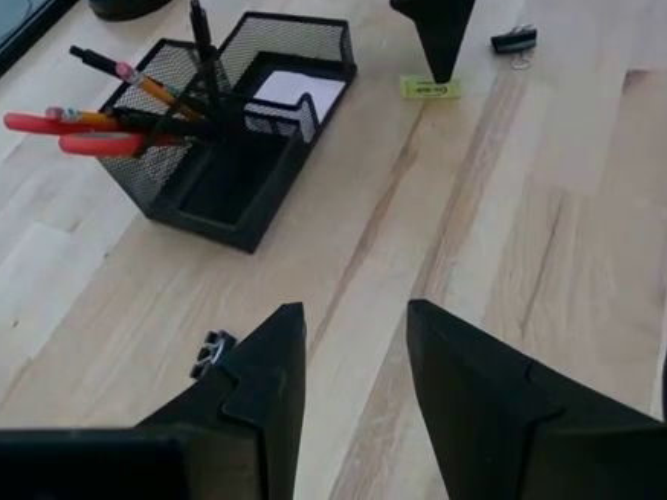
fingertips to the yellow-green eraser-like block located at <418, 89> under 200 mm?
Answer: No
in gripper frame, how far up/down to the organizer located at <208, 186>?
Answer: Down by 48 mm
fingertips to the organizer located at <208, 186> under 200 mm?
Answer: No
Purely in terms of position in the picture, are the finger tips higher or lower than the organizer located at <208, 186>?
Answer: Lower
